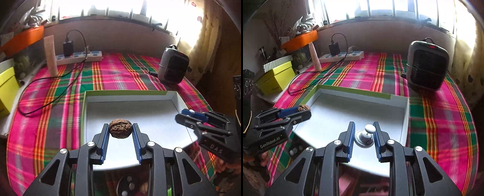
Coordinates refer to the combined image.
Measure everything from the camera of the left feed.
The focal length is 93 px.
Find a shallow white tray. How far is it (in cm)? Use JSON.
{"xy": [129, 98], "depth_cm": 21.6}
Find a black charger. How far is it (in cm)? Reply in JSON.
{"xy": [68, 48], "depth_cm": 30.0}
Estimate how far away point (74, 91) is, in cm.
22.2
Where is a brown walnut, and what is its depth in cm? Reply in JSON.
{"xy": [120, 128], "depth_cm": 10.8}
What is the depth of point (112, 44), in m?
0.46
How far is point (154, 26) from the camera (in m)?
0.43
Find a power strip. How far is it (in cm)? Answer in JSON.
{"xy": [80, 58], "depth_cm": 32.5}
